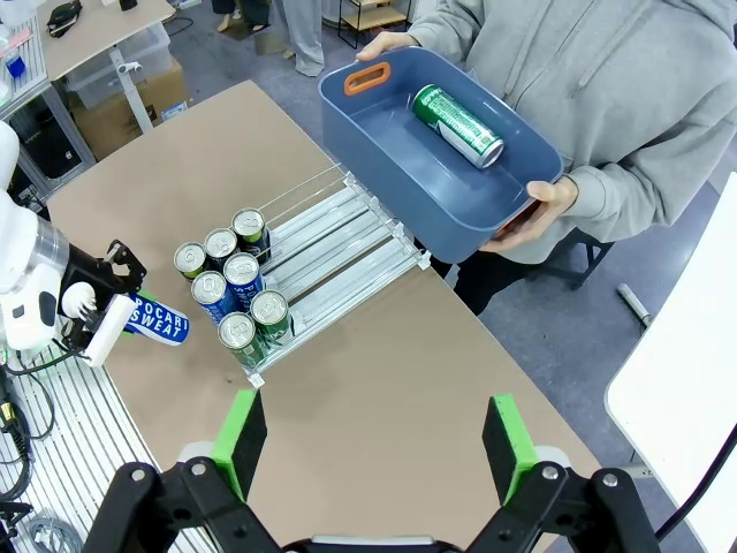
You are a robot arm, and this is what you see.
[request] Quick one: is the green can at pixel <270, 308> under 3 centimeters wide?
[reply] nope
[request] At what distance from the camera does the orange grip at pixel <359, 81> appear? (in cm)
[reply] 54.4 centimeters
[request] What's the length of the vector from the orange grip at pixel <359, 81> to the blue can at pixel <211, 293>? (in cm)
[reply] 36.8 centimeters
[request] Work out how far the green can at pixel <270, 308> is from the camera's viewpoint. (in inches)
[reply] 21.9 inches
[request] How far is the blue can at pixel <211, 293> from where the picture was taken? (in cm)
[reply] 55.7 centimeters
